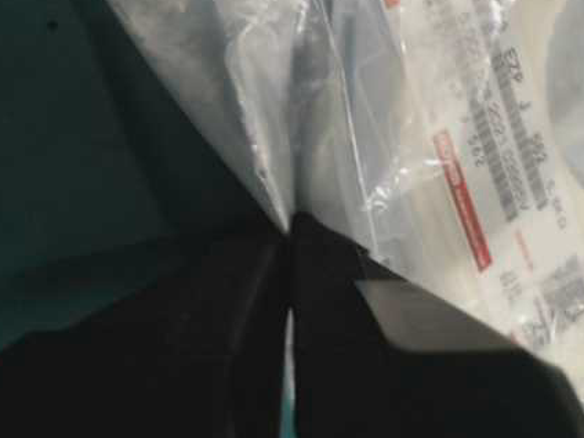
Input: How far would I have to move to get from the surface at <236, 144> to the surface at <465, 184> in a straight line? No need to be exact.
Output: 5 cm
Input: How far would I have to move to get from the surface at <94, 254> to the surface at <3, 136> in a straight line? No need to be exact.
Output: 2 cm
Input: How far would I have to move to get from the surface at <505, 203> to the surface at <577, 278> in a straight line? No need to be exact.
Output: 3 cm
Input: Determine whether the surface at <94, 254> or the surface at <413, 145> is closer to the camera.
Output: the surface at <94, 254>
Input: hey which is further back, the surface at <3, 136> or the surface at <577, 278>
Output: the surface at <577, 278>
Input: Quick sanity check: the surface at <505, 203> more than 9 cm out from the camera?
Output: yes
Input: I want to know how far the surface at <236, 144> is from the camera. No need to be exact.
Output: 16 cm
